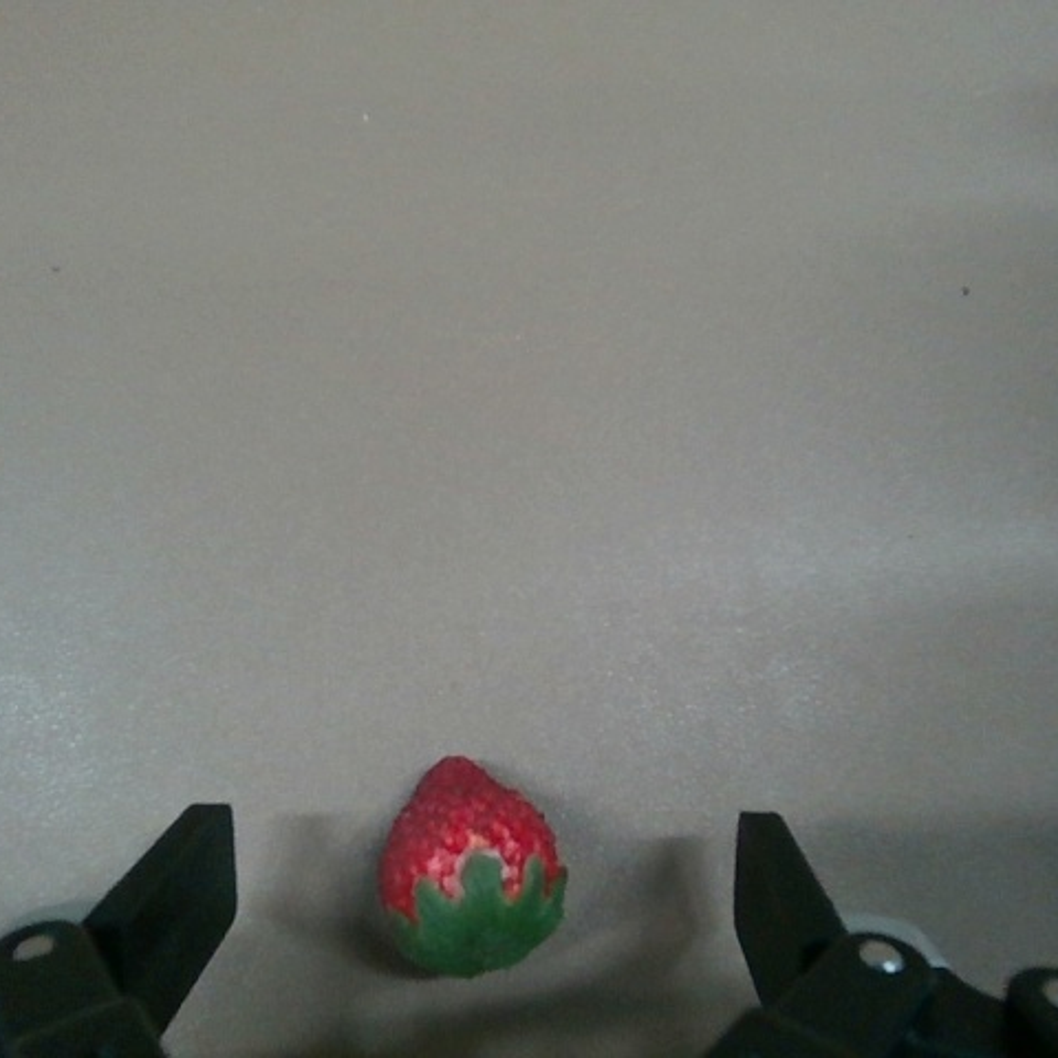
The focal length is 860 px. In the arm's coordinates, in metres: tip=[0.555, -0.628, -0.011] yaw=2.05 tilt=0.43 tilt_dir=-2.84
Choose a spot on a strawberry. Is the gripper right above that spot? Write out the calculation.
Strawberry: at (472, 880)
Where the gripper would land: (486, 861)
Gap right in the picture ≈ -0.003 m
Gap up in the picture ≈ -0.002 m
Picture right, in the arm's axes = (cos(yaw), sin(yaw)) = (cos(2.05), sin(2.05)) = (-0.461, 0.887)
Picture up, in the arm's axes = (-sin(yaw), cos(yaw)) = (-0.887, -0.461)
Move = gap right × picture right + gap up × picture up = -0.003 × (-0.461, 0.887) + (-0.002) × (-0.887, -0.461) = (0.003, -0.002) m
New position = tip + move = (0.555, -0.628) + (0.003, -0.002) = (0.558, -0.630) m
Length of the move = √(0.003² + (-0.002)²) = 0.004 m
Lined up (within 0.02 m)? 0.004 < 0.02, so yes
